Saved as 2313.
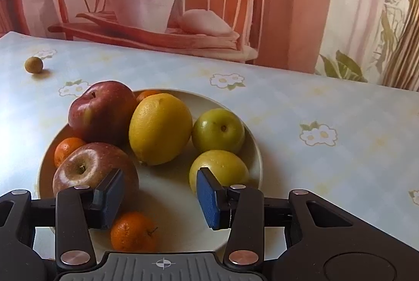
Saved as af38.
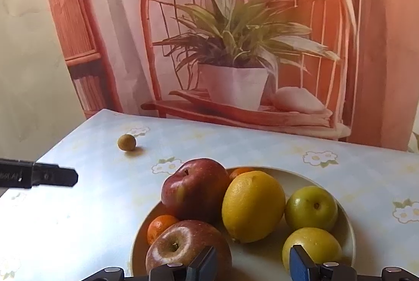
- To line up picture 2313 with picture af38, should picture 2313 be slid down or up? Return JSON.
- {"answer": "down"}
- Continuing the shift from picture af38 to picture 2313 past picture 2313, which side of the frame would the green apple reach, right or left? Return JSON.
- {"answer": "left"}
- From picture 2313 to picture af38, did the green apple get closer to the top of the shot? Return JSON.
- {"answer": "no"}
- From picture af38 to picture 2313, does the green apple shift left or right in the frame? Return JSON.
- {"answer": "left"}
